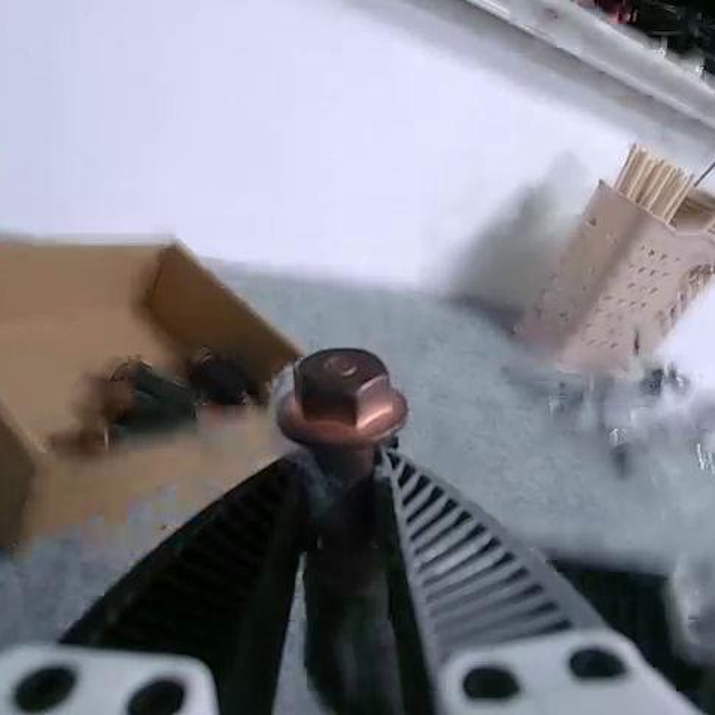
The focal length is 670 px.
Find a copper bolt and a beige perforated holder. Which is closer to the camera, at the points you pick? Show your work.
Copper bolt: at (340, 396), depth ≈ 11.6 cm
Beige perforated holder: at (635, 261), depth ≈ 54.5 cm
Compare the depths: 11.6 < 54.5
Closer: copper bolt
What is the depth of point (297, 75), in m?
0.45
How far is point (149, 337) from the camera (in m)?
0.36
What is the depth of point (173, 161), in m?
0.45
